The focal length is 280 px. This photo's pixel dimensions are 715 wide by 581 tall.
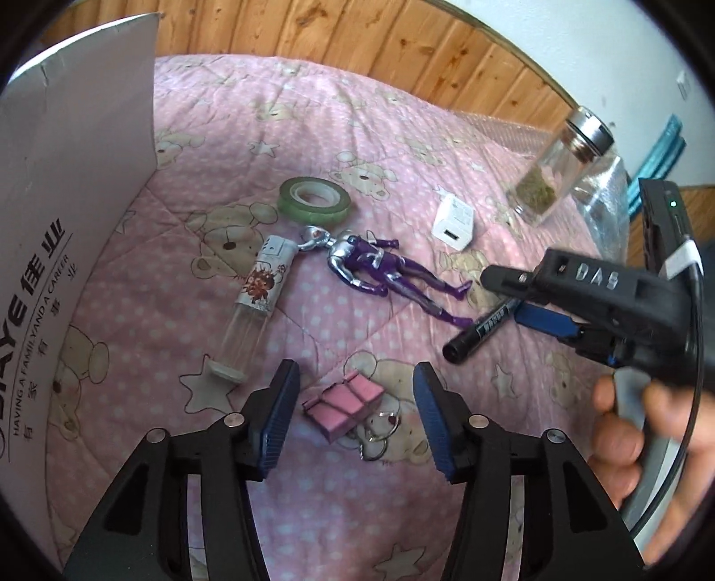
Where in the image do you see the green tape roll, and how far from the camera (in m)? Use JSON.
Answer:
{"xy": [313, 201], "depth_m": 0.174}

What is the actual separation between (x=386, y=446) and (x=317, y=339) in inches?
2.45

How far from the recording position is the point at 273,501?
0.088m

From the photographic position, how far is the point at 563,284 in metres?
0.106

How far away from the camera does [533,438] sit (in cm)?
6.5

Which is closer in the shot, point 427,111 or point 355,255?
point 355,255

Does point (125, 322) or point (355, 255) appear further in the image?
point (355, 255)

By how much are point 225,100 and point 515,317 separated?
0.358m

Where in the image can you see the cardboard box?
(76, 201)

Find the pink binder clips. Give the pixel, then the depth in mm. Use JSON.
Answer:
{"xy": [344, 402], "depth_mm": 118}

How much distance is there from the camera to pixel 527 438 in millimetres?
66

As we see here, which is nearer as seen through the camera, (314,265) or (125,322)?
(125,322)

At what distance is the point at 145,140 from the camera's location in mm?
117

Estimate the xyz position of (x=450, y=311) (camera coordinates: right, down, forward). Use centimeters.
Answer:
(6.3, 1.0, 17.3)

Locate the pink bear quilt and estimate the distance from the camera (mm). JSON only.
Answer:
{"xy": [402, 134], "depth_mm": 299}

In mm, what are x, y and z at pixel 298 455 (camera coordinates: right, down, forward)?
(-24, 68, 102)

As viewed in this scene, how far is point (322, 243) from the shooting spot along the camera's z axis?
15.7cm

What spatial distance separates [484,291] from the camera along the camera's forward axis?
7.73 inches

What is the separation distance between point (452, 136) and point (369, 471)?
455 mm

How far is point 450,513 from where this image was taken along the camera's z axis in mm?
105

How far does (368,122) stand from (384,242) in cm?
20.7
